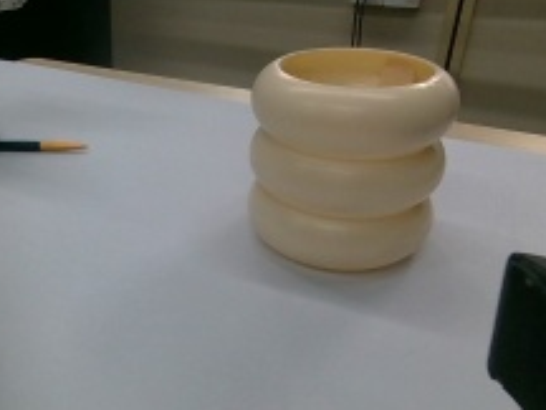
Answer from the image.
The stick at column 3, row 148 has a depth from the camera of 424 millimeters.
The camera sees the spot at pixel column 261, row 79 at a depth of 291 millimeters.
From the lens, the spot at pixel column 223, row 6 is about 1676 millimeters away.
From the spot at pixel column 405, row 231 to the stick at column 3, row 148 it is 319 millimeters.
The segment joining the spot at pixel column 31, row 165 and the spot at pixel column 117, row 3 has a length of 1570 millimeters.
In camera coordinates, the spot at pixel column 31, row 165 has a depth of 401 millimeters.
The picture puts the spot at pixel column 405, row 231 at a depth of 301 millimeters.
